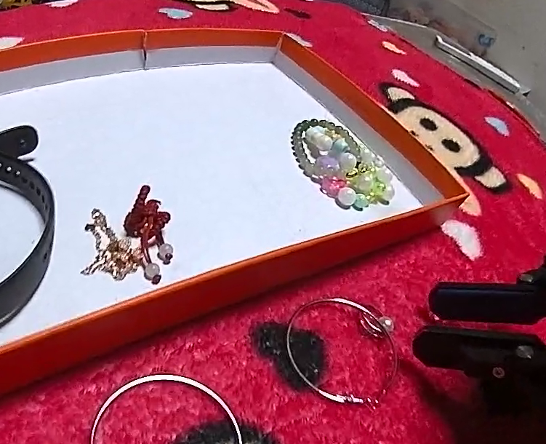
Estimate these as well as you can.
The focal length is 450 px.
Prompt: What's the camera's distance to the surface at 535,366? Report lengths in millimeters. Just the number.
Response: 135

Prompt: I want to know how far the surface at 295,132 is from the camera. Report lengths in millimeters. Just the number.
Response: 278

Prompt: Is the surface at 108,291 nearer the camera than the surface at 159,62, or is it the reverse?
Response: surface at 108,291

